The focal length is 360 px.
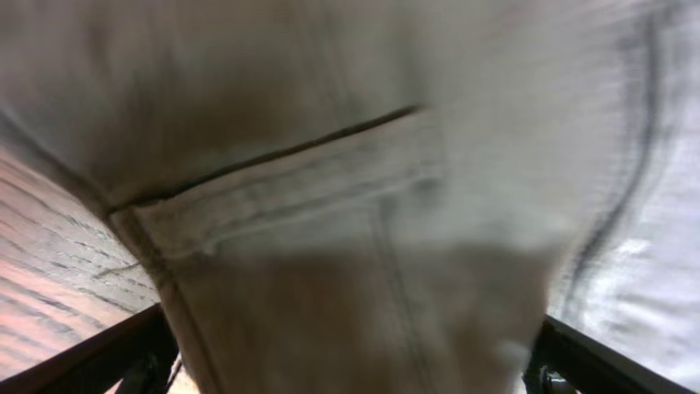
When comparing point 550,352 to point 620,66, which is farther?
point 620,66

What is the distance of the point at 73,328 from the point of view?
107mm

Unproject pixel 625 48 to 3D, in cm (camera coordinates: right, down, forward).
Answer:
(8.3, -4.5, 10.6)

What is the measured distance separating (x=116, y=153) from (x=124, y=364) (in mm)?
52

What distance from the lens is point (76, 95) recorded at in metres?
0.086

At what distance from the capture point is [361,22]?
0.090 m

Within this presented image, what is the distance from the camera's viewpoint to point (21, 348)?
4.15 inches

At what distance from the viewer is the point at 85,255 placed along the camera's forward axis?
0.100 meters

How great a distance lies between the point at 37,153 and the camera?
0.089 meters

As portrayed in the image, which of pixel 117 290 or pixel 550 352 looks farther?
pixel 117 290

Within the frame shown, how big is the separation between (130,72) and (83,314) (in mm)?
73

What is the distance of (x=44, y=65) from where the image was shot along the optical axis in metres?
0.083

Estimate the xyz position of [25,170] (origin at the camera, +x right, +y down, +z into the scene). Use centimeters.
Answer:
(-8.3, -0.7, 8.9)

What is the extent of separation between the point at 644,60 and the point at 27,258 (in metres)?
0.189

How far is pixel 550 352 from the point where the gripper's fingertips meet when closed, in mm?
49

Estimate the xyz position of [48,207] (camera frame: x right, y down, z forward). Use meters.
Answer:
(-0.080, 0.002, 0.094)

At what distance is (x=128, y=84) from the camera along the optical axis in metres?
0.087

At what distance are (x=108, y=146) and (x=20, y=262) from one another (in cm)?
4.3

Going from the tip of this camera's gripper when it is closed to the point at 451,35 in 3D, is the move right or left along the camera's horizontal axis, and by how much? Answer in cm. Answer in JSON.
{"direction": "right", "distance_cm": 2.8}

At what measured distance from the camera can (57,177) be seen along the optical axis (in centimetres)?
9.1

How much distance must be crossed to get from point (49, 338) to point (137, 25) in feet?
0.313

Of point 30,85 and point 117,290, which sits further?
point 117,290

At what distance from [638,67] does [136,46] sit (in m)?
0.143

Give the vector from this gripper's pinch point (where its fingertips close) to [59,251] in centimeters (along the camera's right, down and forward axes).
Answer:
(-8.0, -1.9, 0.3)
